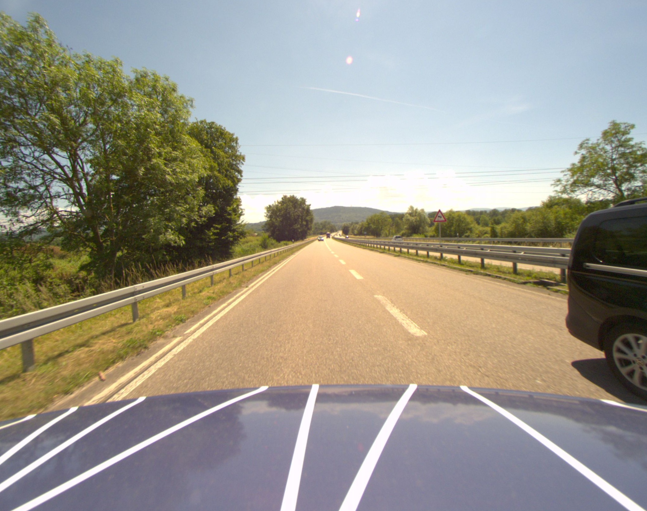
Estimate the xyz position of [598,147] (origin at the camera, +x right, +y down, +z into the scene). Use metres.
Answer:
(27.55, -10.83, 29.32)

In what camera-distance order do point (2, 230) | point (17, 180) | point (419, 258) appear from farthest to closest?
point (419, 258) > point (2, 230) > point (17, 180)

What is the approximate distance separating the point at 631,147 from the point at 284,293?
1442 inches

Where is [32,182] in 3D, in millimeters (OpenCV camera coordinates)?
(-9874, -2471, 9358)

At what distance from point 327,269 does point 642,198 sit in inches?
1123

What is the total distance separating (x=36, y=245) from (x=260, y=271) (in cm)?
827

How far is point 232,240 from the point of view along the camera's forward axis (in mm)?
19059

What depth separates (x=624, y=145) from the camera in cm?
2782

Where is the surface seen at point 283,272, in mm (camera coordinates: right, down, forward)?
(-2001, 809, 13871)

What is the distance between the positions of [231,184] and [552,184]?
34.1 m

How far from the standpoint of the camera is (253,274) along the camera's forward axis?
13.1 m

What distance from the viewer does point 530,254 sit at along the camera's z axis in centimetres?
395

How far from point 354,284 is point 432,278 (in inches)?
121

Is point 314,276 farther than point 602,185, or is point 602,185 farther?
point 602,185

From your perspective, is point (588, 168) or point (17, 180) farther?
point (588, 168)

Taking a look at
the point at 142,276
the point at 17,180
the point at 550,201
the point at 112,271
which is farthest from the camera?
the point at 550,201

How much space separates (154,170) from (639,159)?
3952 centimetres

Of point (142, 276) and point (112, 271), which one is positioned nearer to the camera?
point (112, 271)

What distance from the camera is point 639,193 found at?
92.4ft

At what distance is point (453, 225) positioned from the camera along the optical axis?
62701mm

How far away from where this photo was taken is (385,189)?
48.9 meters

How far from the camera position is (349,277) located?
38.8ft

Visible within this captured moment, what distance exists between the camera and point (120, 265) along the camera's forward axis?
13456 millimetres
